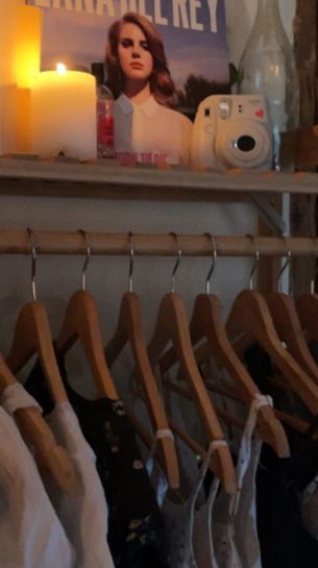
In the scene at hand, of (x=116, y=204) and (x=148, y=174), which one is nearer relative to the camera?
(x=148, y=174)

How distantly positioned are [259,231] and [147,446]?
2.00 ft

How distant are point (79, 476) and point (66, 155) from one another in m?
0.46

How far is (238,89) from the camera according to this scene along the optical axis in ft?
5.74

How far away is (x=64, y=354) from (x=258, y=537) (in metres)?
0.39

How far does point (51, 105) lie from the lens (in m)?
1.33

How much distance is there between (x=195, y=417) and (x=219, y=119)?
0.52 meters

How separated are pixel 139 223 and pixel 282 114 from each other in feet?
1.08

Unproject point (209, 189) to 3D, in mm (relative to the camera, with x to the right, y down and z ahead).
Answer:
(77, -147, 1426)

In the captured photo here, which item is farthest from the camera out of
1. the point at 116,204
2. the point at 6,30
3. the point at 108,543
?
the point at 116,204

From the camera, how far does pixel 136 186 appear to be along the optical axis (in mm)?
1418

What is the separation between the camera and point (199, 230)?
5.79 ft

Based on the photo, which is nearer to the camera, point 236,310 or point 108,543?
point 108,543

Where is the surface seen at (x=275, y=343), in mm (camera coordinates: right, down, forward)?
(177, 91, 1401)

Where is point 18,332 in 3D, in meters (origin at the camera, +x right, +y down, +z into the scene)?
(-0.21, 0.07, 1.33)

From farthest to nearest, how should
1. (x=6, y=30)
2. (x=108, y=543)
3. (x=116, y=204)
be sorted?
(x=116, y=204) → (x=6, y=30) → (x=108, y=543)

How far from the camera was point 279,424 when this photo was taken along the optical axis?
127 cm

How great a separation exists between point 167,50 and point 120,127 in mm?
207

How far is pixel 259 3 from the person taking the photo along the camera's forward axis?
1.74 metres

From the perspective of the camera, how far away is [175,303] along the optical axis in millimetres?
1378

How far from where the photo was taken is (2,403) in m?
1.17

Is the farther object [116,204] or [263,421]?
[116,204]

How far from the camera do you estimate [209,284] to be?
1607 mm
